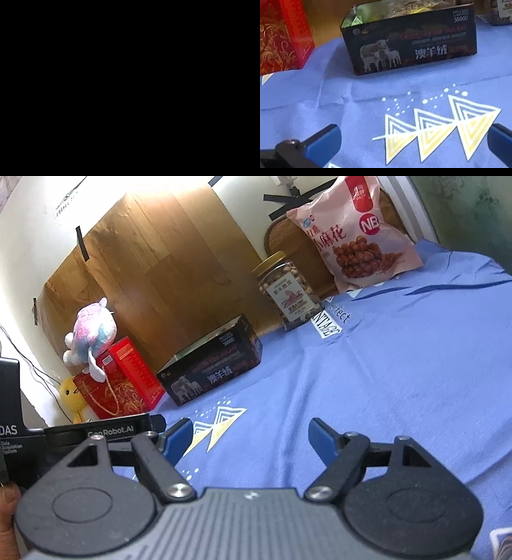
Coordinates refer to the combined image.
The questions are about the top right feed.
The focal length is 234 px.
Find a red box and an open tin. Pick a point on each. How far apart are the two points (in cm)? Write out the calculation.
Red box: at (260, 25), depth ≈ 35.7 cm
Open tin: at (411, 41), depth ≈ 34.2 cm
Gap across the image ≈ 28.6 cm
Depth gap = 35.7 − 34.2 = 1.5 cm
Total distance = √(gap across the image² + depth gap²) = √(28.6² + 1.5²) = 28.6 cm
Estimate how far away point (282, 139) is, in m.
0.259
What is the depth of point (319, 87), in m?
0.342
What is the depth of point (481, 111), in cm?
26.1
